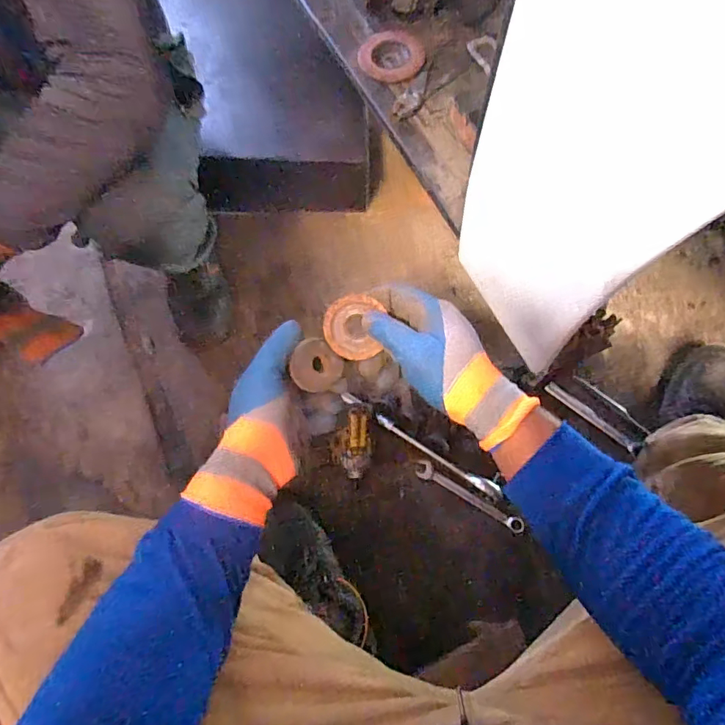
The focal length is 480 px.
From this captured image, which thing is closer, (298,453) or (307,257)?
(298,453)

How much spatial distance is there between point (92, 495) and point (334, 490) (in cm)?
38.4

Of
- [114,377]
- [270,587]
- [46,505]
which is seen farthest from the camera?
[114,377]

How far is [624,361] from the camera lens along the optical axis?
0.873m

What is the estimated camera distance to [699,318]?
90.8 cm

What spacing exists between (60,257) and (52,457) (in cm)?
35.3

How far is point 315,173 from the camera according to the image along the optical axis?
0.920 meters

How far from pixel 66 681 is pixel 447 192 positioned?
57.0 cm

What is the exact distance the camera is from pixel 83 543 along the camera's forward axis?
15.12 inches

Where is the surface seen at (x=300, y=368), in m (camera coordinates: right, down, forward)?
(-0.054, 0.005, 0.427)

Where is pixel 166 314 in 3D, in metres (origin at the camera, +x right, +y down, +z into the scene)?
(-0.352, -0.087, 0.877)

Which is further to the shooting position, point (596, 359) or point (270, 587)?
point (596, 359)

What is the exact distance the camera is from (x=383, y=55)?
2.175 ft

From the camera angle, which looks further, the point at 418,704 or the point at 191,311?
the point at 191,311

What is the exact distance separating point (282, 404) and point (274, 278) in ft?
1.883

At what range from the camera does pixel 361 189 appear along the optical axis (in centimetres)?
94.7

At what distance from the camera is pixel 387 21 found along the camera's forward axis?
2.265 ft

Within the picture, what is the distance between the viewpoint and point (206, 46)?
92.5 cm

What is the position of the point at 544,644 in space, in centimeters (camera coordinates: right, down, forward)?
(16.2, 25.1, 43.6)

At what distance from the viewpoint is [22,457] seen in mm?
786

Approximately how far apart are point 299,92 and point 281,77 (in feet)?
0.164

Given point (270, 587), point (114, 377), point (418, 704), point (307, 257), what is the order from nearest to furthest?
point (418, 704)
point (270, 587)
point (114, 377)
point (307, 257)

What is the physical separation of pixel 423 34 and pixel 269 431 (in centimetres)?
61.6
